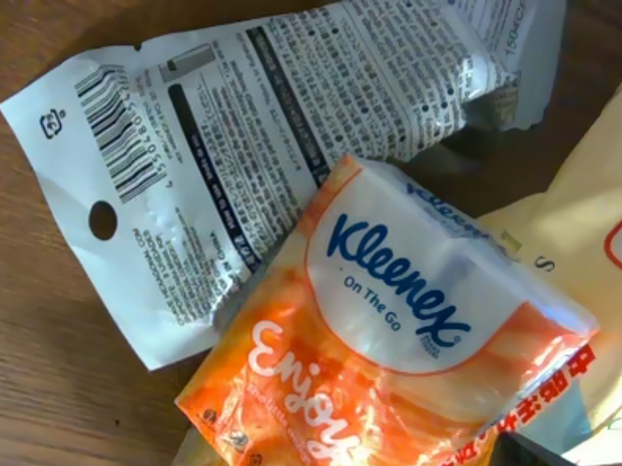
If the image were displayed upside down on a monitor, which of the orange Kleenex pack @ 398,361 or the white packet @ 209,141 would a viewer see further down the screen?
A. the white packet
B. the orange Kleenex pack
A. the white packet
If this photo were flipped top-to-bottom, which side of the white packet @ 209,141 would the orange Kleenex pack @ 398,361 be on: left or right?
A. right
B. left
A. right
If someone viewed this photo upside down, would the white packet @ 209,141 look lower than the orange Kleenex pack @ 398,361 to them?
A. yes
B. no
A. yes
Would a coin placed midway between the white packet @ 209,141 and the orange Kleenex pack @ 398,361 be on the left of the orange Kleenex pack @ 398,361 in the photo?
A. yes
B. no
A. yes
